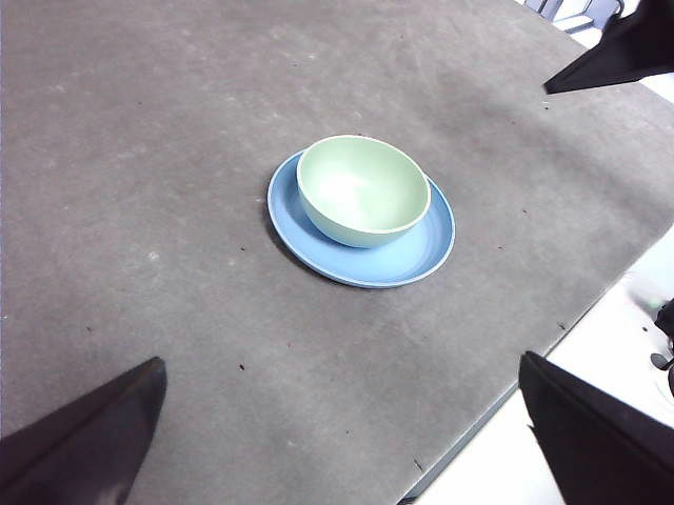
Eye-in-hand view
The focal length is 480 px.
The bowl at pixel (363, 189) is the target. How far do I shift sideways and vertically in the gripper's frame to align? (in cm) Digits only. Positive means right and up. (2.0, -4.9)
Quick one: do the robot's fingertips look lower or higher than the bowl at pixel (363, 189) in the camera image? lower
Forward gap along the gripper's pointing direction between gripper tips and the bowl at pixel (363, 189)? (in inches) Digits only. 16.4
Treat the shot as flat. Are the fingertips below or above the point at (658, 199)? below
